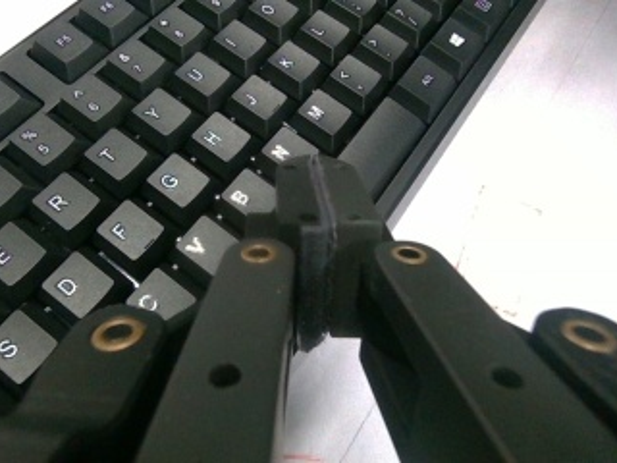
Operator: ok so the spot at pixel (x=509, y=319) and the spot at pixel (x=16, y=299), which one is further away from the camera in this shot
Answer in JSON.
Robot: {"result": "spot at pixel (x=509, y=319)"}
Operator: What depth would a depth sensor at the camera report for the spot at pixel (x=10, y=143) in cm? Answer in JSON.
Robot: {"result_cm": 11.3}
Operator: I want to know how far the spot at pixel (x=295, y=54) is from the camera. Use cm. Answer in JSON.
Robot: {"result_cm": 13.9}
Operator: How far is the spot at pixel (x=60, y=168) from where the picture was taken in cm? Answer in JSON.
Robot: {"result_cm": 11.4}
